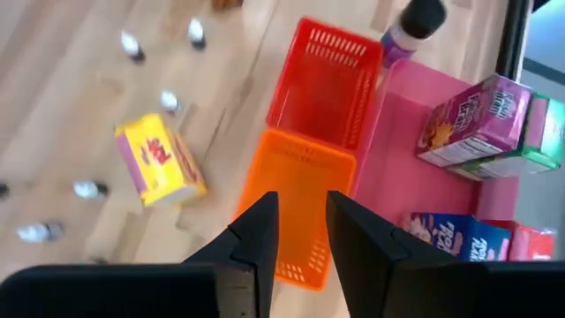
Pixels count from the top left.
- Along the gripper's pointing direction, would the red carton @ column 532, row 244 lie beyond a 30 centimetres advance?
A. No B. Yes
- A
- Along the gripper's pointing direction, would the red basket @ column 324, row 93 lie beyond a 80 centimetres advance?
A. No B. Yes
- A
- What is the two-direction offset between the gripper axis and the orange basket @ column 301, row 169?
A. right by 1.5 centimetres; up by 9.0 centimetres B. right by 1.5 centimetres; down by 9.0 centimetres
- B
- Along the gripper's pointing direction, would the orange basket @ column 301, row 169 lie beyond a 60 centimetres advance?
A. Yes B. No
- B
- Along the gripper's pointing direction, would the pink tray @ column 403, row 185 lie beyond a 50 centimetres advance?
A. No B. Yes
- A
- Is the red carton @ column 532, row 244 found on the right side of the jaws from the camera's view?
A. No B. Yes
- B
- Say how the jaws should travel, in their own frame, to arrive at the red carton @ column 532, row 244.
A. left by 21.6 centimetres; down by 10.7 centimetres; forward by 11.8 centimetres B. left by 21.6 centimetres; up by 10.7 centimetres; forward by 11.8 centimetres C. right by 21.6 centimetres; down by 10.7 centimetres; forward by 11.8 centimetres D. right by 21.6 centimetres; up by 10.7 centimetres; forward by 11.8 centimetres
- C
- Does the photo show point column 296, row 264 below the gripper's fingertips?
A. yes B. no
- A
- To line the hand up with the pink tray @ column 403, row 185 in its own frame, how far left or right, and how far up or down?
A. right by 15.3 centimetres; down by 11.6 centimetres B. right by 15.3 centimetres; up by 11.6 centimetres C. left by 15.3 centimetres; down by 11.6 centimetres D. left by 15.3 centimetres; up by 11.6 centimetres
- A
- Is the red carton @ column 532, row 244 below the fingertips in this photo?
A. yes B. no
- A
